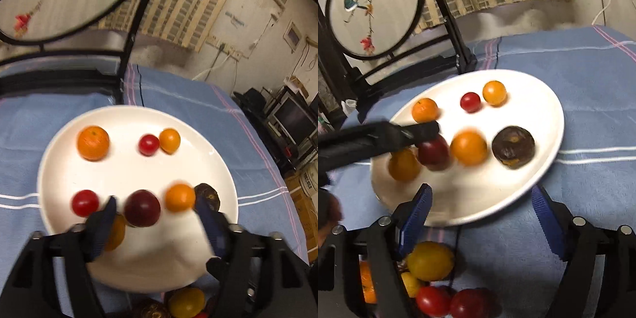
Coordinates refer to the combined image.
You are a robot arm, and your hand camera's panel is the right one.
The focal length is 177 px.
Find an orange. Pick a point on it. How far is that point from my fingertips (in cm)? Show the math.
Where the fingertips would meet: pixel (483, 189), depth ≈ 12.9 cm
Orange: pixel (469, 148), depth ≈ 17.2 cm
Forward = object depth - fingertip depth = 17.2 - 12.9 = 4.3 cm
Right of the fingertips ≈ -1.4 cm
Down from the fingertips ≈ -2.9 cm
Straight-line distance = sqrt(forward^2 + right^2 + down^2) = sqrt(4.3^2 + (-1.4)^2 + (-2.9)^2) = 5.4 cm
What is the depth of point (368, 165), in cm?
26.7
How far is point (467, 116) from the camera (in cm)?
26.0
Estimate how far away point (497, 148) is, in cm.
17.2
